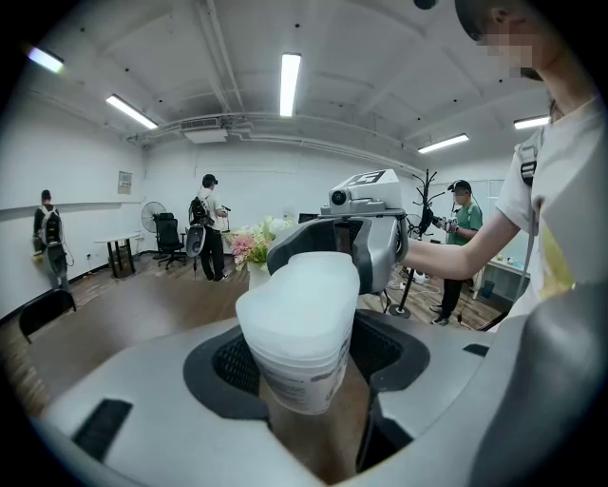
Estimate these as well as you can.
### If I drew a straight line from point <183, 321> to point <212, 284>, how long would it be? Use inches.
My estimate is 11.4 in.

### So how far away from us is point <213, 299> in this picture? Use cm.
Maybe 53.3 cm.

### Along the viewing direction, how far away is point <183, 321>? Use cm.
Maybe 37.2 cm.

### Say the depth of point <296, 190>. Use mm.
That's 3305 mm.

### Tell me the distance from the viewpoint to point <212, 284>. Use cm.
About 64.8 cm from the camera.

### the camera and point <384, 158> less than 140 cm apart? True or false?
False.

